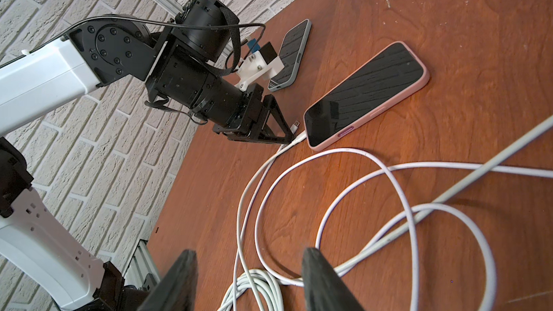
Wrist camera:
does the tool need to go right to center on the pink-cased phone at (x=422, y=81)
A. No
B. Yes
B. Yes
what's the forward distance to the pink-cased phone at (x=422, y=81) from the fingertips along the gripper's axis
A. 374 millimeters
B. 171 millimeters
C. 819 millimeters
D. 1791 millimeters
B. 171 millimeters
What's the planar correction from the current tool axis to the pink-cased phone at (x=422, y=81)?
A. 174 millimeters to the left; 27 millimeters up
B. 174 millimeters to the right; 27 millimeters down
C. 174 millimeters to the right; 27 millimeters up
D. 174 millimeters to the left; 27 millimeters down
C. 174 millimeters to the right; 27 millimeters up
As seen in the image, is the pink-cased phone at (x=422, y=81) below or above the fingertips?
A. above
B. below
A. above
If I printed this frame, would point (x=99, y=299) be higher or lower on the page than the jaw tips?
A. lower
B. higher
A. lower
